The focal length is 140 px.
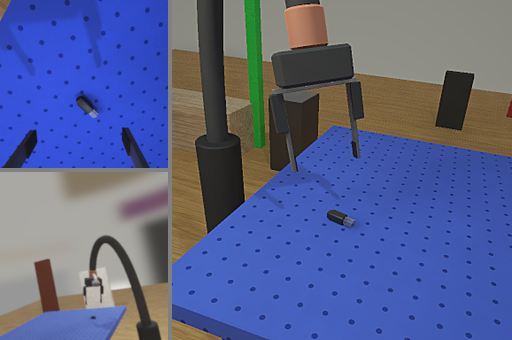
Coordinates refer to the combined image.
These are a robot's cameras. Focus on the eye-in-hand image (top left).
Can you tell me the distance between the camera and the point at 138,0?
185mm

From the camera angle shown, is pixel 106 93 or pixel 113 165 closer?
pixel 106 93

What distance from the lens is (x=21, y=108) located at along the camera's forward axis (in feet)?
0.746

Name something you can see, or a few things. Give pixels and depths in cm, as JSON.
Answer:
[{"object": "plug", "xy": [86, 106], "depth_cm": 22.4}]

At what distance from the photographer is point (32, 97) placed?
223 millimetres

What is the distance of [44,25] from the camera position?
0.184m

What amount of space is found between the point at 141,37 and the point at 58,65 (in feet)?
0.408

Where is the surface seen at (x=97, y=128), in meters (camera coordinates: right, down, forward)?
(0.025, 0.081, 0.263)

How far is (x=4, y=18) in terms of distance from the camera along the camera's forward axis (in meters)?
0.176

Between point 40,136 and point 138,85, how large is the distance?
187mm

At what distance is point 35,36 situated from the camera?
0.188 metres

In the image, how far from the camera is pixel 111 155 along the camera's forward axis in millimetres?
296

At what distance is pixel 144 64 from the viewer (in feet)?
0.728

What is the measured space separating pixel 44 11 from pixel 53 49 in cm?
4.6

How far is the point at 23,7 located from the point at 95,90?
0.482ft

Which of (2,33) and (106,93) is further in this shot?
(106,93)

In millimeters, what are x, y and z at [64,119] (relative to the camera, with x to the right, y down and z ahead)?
(-33, 61, 246)

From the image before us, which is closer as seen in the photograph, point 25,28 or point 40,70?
point 25,28
